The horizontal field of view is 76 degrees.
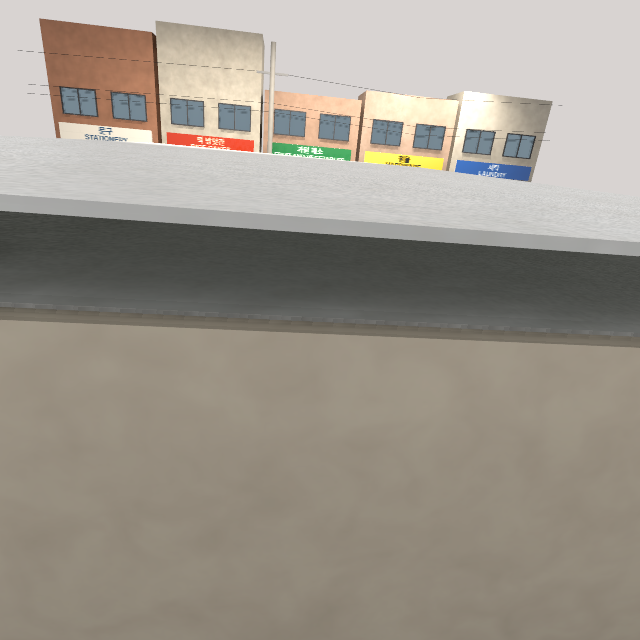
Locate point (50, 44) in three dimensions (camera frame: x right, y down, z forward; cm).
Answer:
(-1343.0, -1372.9, 2037.7)

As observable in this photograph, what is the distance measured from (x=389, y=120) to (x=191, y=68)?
35.684ft

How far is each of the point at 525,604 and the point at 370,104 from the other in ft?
80.231

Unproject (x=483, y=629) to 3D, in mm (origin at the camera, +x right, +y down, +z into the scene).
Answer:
(967, 1830, 2418)

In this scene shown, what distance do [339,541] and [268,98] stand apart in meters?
24.125

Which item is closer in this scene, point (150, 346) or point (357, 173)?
point (150, 346)

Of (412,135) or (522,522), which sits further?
(412,135)

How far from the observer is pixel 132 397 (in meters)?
1.622

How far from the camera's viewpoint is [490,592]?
7.512 ft

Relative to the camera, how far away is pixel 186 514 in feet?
6.167

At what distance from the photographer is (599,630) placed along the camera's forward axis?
2.525m

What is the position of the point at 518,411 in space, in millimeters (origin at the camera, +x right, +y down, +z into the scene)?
(881, 406, 1814)

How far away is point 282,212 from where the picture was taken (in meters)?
1.382

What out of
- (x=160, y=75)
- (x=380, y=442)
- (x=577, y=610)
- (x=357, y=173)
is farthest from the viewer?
(x=160, y=75)

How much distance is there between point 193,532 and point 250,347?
1.012 m

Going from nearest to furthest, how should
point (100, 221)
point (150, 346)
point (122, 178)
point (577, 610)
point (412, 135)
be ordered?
point (150, 346)
point (122, 178)
point (577, 610)
point (100, 221)
point (412, 135)

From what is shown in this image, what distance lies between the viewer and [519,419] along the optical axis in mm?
1832

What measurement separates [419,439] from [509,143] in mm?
26951

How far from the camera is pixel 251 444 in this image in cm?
175.9

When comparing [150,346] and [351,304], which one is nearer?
[150,346]

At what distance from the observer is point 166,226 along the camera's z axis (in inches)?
124.07

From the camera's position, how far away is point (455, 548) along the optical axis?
83.65 inches

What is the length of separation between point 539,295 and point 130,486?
227.8 centimetres
